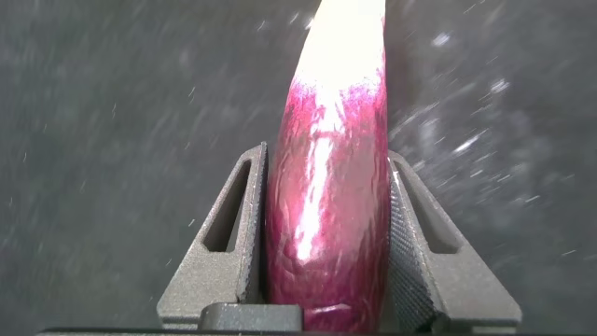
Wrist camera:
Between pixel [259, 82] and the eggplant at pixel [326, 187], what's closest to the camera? eggplant at pixel [326, 187]
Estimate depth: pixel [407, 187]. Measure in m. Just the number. 0.104
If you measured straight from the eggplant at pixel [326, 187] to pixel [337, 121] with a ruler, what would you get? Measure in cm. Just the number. 2.3
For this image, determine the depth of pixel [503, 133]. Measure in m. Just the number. 0.146
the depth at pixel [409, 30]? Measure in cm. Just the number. 15.9
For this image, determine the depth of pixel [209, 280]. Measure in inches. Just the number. 2.9
